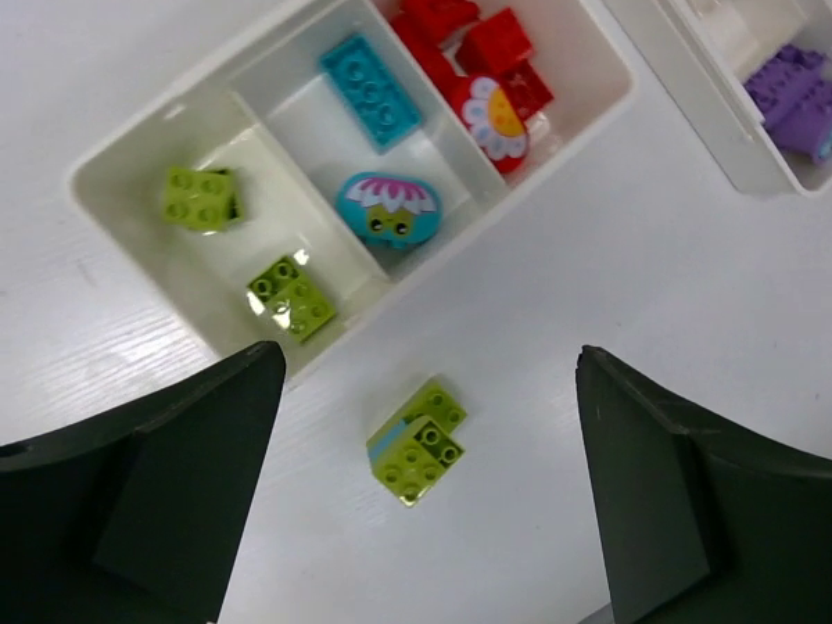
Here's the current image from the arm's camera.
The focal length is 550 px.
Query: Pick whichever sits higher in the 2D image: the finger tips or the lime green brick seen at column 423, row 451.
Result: The finger tips
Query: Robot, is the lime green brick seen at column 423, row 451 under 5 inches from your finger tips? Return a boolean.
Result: False
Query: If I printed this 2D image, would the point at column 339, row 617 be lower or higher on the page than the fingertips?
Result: Lower
